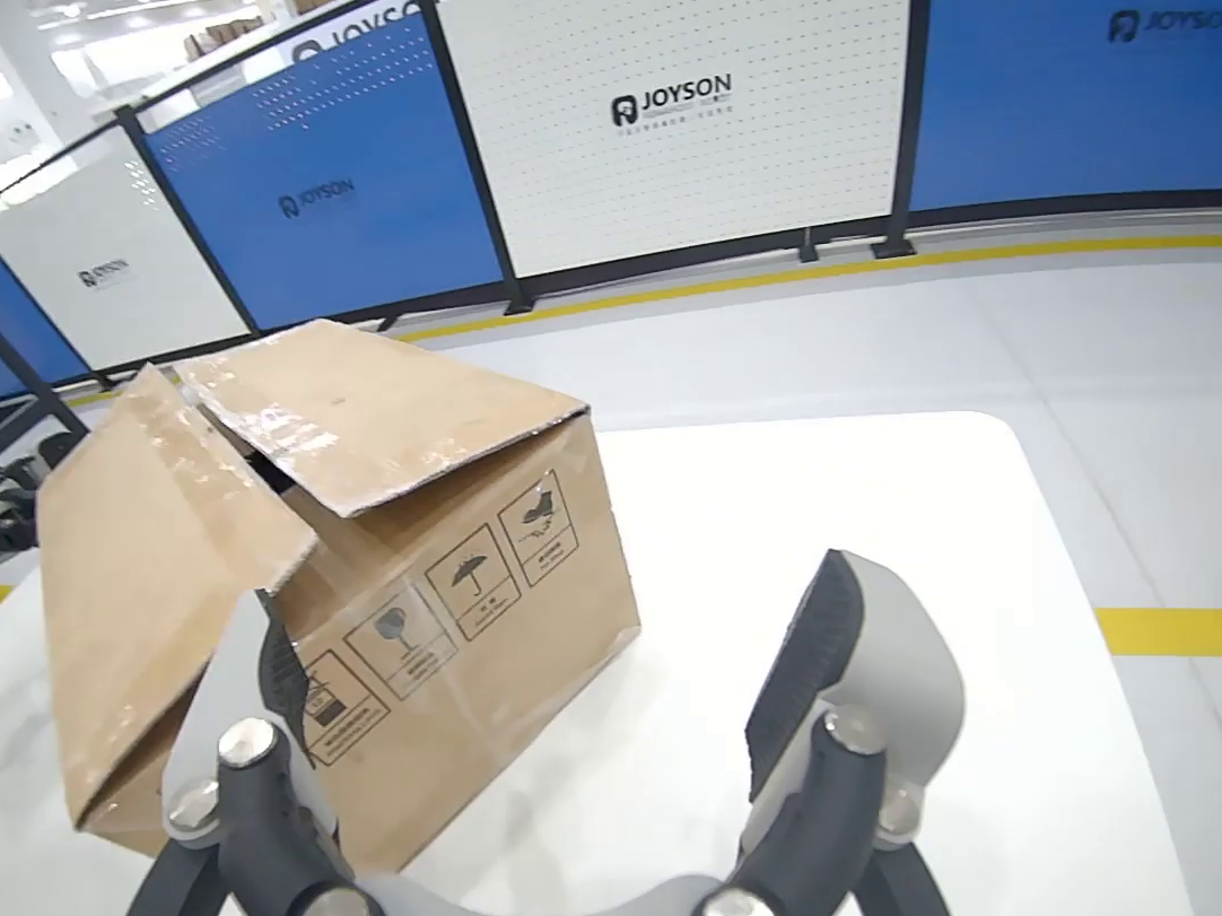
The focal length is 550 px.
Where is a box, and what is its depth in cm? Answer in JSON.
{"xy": [422, 508], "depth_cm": 23.3}
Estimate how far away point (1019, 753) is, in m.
0.256
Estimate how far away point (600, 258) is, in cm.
232.0
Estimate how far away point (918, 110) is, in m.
1.728
